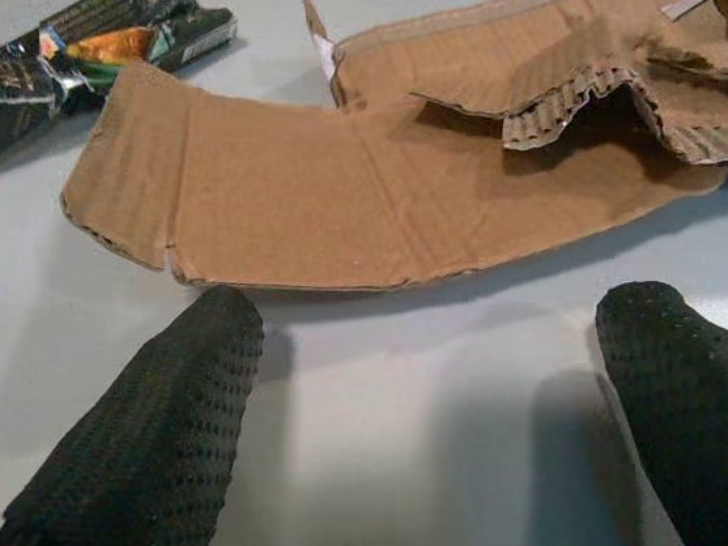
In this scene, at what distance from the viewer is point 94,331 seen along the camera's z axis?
126 mm

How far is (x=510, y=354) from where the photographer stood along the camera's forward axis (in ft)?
0.360

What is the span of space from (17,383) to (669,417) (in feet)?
0.410

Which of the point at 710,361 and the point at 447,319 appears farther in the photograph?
the point at 447,319

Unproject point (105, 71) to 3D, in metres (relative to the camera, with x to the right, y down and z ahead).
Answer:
(-0.096, -0.075, 0.203)

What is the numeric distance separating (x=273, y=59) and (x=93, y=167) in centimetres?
14.1

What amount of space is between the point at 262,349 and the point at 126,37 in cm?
15.3

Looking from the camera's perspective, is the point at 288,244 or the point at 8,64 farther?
the point at 8,64

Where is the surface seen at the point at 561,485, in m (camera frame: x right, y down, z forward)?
(0.034, 0.037, 0.091)

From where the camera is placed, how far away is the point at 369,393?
107mm

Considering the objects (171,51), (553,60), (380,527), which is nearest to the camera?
(380,527)

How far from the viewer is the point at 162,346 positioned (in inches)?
3.05

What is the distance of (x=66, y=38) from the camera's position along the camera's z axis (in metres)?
0.221

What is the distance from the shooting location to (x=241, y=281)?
0.103 m

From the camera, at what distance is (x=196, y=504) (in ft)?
0.230

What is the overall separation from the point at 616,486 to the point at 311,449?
0.054 meters

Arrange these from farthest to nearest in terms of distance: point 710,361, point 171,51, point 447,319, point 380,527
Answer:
point 171,51
point 447,319
point 380,527
point 710,361

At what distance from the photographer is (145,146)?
126 millimetres

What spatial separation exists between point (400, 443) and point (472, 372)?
2.1 cm

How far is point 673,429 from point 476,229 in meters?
0.063

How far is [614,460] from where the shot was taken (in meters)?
0.093

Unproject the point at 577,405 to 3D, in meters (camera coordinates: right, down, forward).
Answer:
(0.041, 0.025, 0.101)
